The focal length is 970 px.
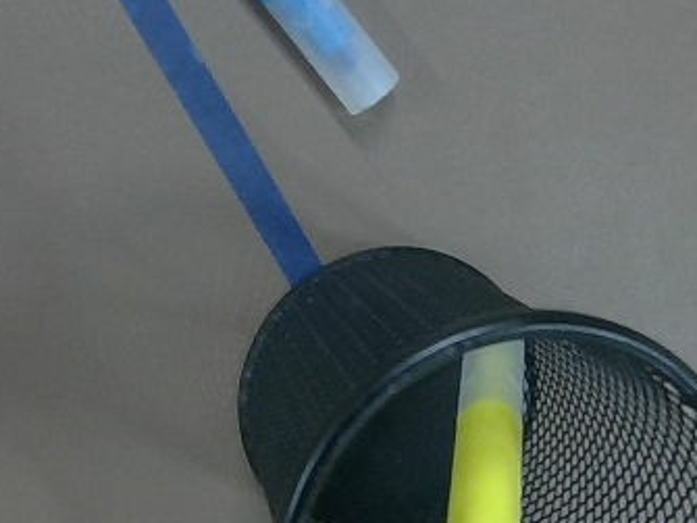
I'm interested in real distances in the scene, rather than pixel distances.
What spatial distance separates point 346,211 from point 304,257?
1.6 centimetres

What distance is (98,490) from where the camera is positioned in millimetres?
249

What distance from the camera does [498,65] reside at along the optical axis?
252 mm

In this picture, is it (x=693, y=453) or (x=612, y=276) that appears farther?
(x=612, y=276)

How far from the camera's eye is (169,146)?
239mm

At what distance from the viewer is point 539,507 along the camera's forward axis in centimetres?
24.8

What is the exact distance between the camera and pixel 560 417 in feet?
0.821

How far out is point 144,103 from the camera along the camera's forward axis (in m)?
0.236

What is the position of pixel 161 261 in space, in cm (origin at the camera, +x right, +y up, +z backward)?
(-4.7, 0.0, -24.3)

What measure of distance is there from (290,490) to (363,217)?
0.104 metres

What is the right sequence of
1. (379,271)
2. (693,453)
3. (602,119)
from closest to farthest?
(693,453) → (379,271) → (602,119)

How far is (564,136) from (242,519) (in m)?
0.134

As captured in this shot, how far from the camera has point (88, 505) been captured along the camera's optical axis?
0.818 ft

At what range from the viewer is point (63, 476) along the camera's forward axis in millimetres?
247

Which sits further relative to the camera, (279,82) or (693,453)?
(279,82)

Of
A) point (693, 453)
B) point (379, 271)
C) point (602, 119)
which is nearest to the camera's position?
point (693, 453)

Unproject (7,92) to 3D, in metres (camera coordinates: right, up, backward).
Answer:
(-0.081, 0.040, -0.229)

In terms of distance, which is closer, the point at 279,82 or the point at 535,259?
the point at 279,82

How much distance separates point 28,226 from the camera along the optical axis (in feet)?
0.772

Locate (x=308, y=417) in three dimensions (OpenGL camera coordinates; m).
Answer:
(-0.008, -0.031, -0.191)

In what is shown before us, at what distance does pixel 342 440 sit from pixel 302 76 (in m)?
0.112

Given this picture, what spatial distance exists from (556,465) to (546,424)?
13mm

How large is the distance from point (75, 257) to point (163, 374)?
0.037m
